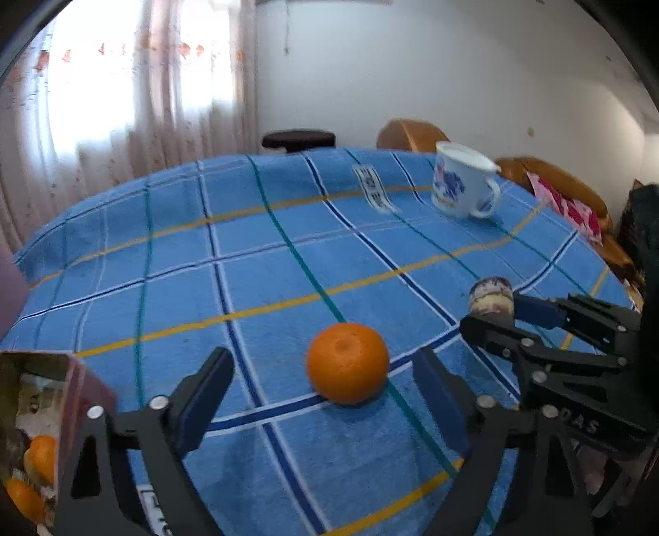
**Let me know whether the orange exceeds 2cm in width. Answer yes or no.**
yes

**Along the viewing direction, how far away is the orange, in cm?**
roughly 12.1cm

